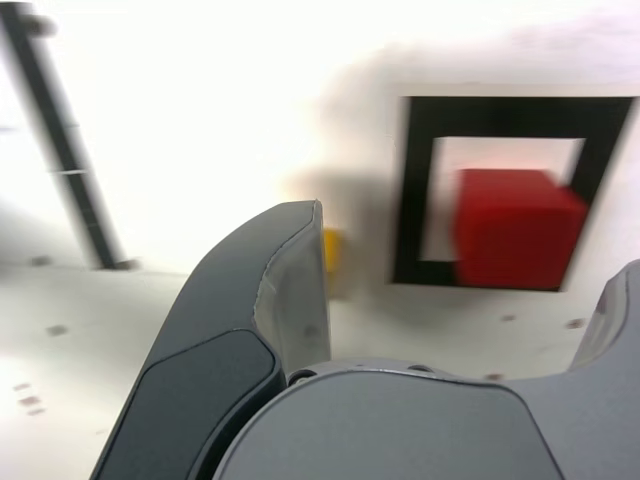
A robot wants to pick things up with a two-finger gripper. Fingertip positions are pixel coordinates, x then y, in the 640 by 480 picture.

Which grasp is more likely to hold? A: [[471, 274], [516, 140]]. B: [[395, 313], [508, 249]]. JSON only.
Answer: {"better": "A", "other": "finger_hits_object"}

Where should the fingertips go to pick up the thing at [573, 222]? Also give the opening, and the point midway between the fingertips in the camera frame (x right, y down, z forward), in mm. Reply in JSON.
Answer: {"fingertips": [[416, 238], [586, 157]], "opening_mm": 79, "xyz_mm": [81, -18, 178]}

